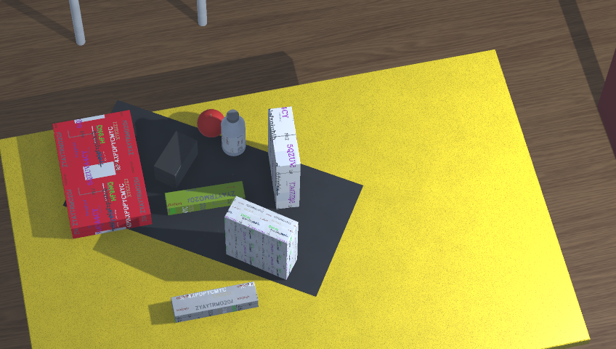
The spot at pixel (605, 51) is how far from the camera? Answer in a sentence.
The spot at pixel (605, 51) is at a depth of 5.36 meters.
The bottle at (233, 134) is how far from the camera? Answer in a sentence.
The bottle at (233, 134) is at a depth of 4.13 meters.
The box at (261, 238) is how far from the camera? Answer in a sentence.
The box at (261, 238) is at a depth of 3.93 meters.
The spot at pixel (65, 163) is how far from the camera? Answer in a sentence.
The spot at pixel (65, 163) is at a depth of 4.14 meters.
The spot at pixel (442, 278) is how far from the camera? Answer in a sentence.
The spot at pixel (442, 278) is at a depth of 4.07 meters.
